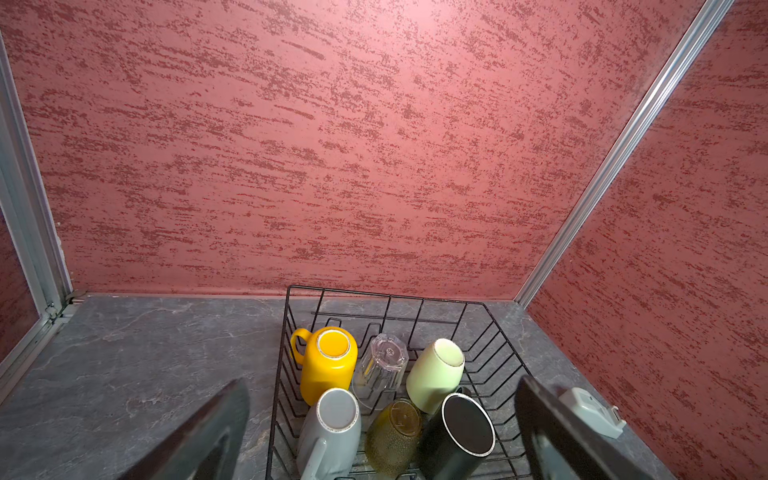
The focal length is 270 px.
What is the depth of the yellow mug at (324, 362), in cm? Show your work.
Physical size ≈ 8.0 cm
Endpoints: (303, 367), (357, 356)
Size in pixels = √((357 − 303)² + (367 − 356)²) = 55 px
Distance = focal length × physical size / size in pixels = 270 × 8.0 / 55 = 39.3 cm
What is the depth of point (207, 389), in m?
0.42
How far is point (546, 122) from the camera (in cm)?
62.4
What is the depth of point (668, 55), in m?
0.64
